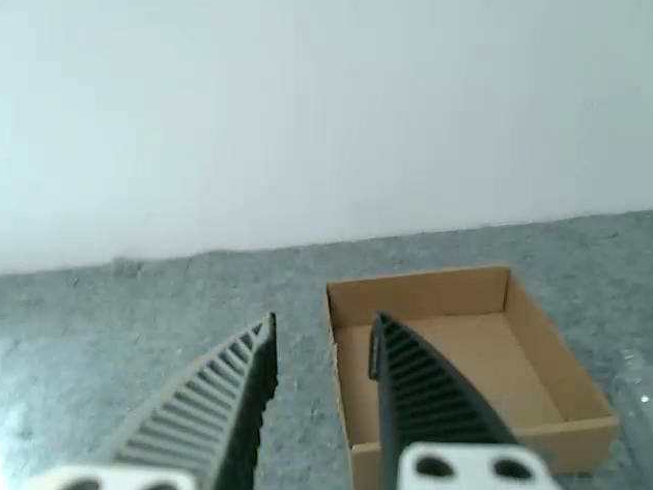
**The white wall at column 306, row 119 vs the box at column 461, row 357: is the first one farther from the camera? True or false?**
True

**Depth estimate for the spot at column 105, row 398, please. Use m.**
0.429

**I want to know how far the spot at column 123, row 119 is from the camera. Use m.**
0.510

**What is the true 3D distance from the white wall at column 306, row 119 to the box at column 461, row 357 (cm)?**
30.0

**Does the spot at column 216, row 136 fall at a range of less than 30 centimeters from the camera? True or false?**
False

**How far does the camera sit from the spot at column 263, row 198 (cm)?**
57.8

